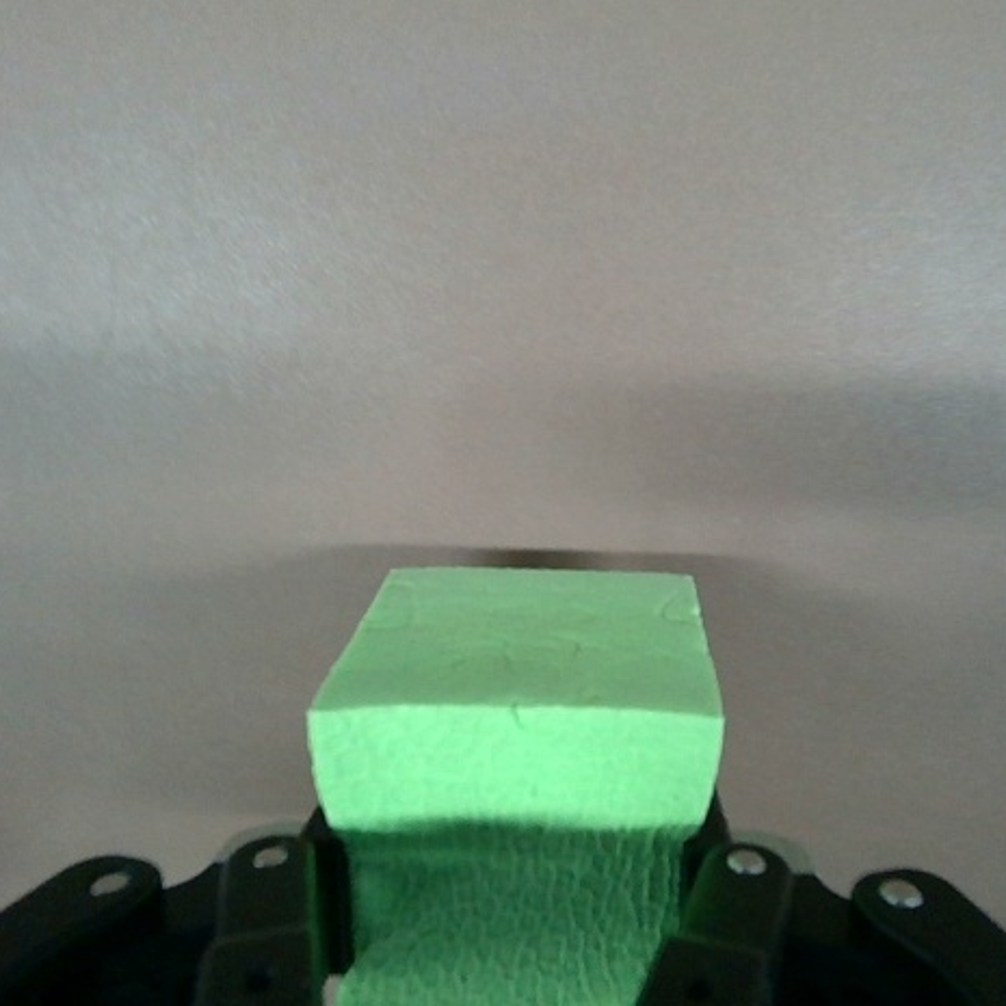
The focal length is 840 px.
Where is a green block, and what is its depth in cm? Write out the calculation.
Location: (515, 725)
Opposite edges: (319, 787), (712, 787)
Apparent size = 712 - 319 = 393 px
True size: about 5.5 cm
Distance = focal length * true size / apparent size = 840 * 5.5 / 393 = 11.8 cm
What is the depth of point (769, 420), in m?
0.202
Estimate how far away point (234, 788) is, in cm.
21.5
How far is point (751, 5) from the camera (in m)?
0.186
